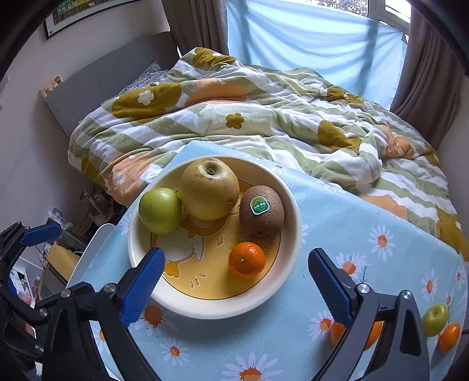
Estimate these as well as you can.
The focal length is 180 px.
### If the orange @ x=246, y=259 stays put and the green apple @ x=160, y=207 is nudged so they separate, which way is the green apple @ x=160, y=207 nudged, left or right, as the camera sees it?
left

### If you edit the photo so the green apple @ x=160, y=207 and the orange @ x=246, y=259 trade places, would the green apple @ x=160, y=207 then be on the left or right of the orange @ x=246, y=259?
right

